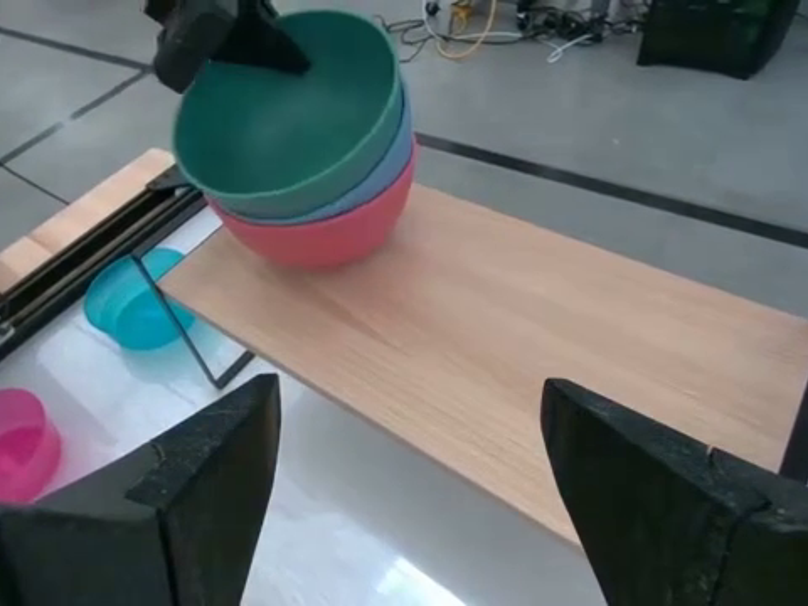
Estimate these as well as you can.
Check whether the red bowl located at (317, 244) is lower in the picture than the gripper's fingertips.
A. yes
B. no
B. no
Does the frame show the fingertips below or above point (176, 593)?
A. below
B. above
B. above
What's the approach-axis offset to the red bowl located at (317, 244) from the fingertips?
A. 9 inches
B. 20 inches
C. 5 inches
A. 9 inches
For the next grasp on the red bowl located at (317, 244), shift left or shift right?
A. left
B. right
A. left
